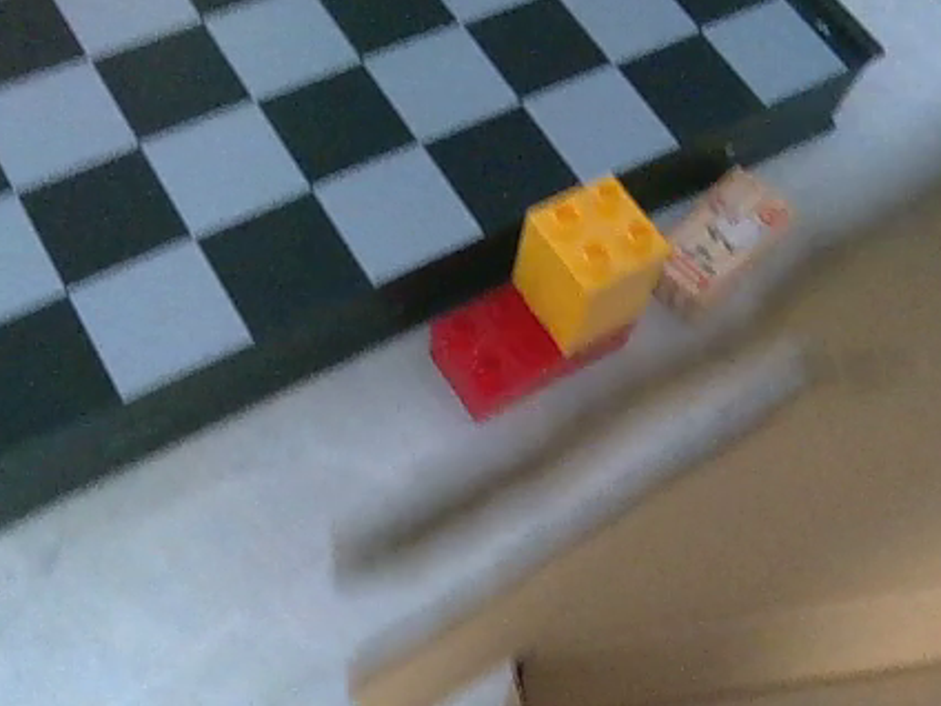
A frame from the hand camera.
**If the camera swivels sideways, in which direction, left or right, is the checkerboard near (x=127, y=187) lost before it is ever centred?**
right

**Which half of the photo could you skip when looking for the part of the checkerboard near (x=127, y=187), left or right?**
right

